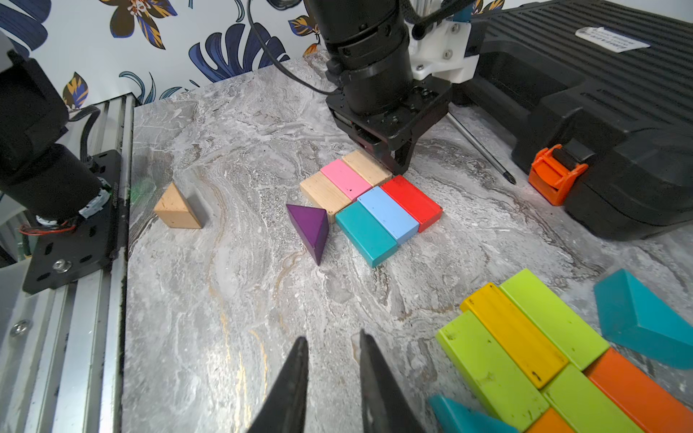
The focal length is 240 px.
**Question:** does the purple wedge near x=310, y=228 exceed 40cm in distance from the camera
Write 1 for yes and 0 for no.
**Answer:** 0

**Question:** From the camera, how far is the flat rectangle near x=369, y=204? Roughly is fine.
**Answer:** 25cm

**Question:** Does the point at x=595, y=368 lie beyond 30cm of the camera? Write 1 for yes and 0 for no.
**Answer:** 0

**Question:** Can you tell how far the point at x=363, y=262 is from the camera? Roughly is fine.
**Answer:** 22cm

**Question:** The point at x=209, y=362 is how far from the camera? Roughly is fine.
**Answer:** 18cm

